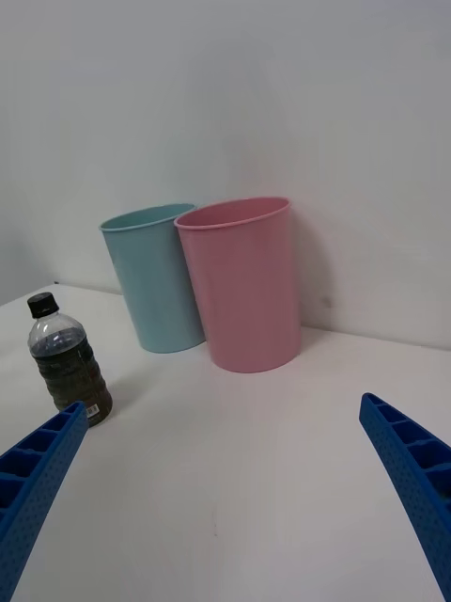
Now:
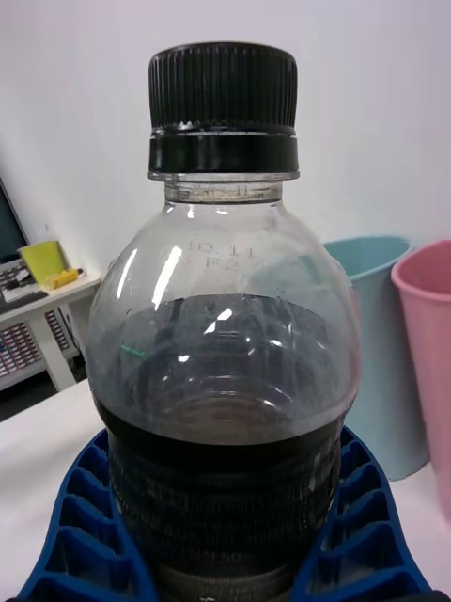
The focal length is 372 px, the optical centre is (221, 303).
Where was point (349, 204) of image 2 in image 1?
[169, 182]
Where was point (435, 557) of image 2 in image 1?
[200, 372]
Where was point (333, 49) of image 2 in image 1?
[154, 80]
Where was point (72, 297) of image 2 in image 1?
out of view
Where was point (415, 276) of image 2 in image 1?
[192, 223]
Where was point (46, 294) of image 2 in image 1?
out of view
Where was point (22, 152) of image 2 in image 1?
out of view
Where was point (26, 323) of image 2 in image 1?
out of view
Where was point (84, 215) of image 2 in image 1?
out of view
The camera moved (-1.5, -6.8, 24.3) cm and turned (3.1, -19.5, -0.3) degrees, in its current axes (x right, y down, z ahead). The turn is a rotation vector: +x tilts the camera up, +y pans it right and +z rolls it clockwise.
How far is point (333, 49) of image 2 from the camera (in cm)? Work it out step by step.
Match in image 1: (154, 80)
Lens distortion: too large to triangulate
Estimated depth ≈ 38.8 cm
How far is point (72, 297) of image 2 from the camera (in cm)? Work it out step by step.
Match in image 1: out of view, so can't triangulate
Estimated depth ≈ 160.8 cm
